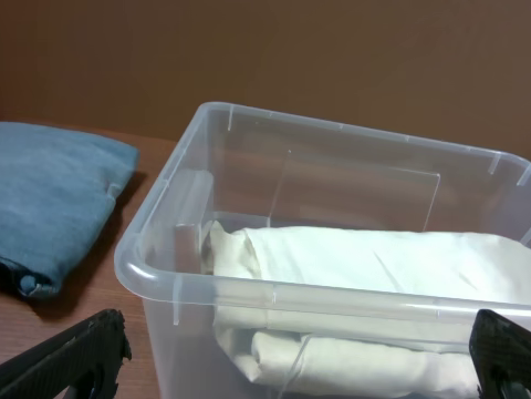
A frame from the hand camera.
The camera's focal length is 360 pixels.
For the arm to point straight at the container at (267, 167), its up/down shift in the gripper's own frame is 77 mm down.
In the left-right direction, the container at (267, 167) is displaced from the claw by 40 mm to the left.
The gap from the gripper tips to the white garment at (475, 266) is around 307 mm.
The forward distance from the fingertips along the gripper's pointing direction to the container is 317 mm.
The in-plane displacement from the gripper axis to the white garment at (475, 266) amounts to 169 mm to the right and 140 mm down.
